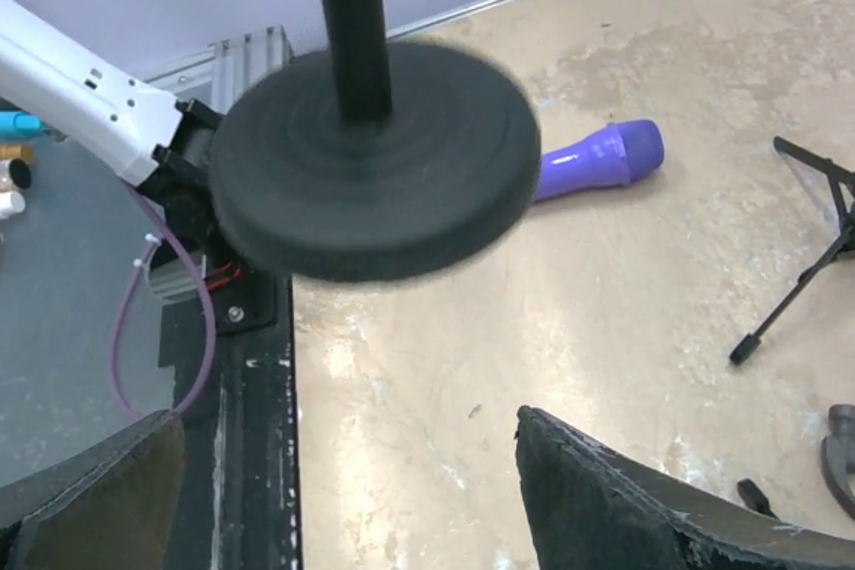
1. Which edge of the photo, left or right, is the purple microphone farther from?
left
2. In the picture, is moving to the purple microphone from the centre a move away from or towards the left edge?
away from
